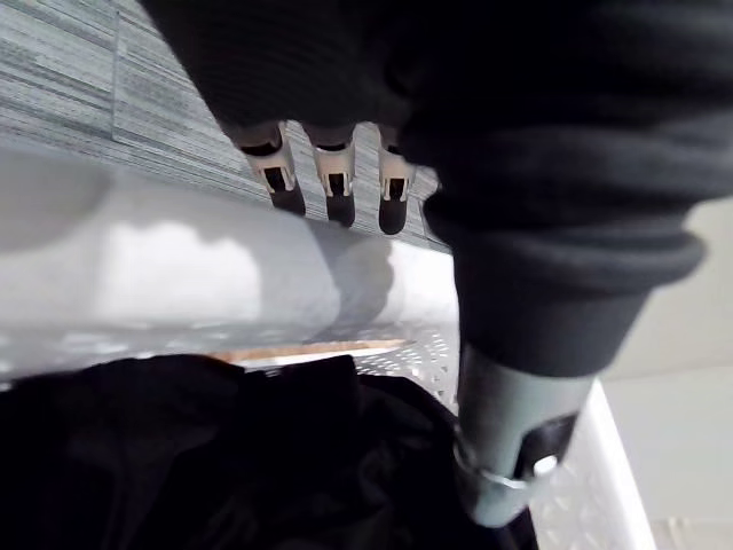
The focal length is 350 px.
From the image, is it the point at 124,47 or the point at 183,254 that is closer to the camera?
the point at 183,254

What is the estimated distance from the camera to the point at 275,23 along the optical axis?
1.92 inches

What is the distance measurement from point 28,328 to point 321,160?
0.11 meters

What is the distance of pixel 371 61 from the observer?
47 mm

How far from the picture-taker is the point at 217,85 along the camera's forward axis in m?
0.06

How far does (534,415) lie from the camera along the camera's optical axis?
0.07 meters

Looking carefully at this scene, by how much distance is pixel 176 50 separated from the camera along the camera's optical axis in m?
0.06

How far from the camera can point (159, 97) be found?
639mm

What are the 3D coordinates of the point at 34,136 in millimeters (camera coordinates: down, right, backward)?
(-211, -480, -483)

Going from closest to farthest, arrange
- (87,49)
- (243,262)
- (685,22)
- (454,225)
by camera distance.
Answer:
1. (685,22)
2. (454,225)
3. (243,262)
4. (87,49)

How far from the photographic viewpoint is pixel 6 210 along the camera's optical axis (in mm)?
50

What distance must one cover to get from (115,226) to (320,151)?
0.297ft

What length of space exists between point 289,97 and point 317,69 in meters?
0.01

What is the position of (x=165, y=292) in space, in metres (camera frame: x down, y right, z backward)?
(0.001, -0.043, -0.072)

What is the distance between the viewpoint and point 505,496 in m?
0.09

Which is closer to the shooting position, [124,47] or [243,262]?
[243,262]

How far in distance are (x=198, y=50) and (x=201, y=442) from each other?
0.12 m

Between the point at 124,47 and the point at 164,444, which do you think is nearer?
the point at 164,444

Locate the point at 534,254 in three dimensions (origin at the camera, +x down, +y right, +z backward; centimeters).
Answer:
(-0.5, 2.4, -5.2)

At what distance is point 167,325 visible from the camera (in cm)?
8.0

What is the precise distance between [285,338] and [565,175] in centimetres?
9.9

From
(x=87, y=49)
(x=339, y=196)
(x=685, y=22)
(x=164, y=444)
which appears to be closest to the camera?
(x=685, y=22)
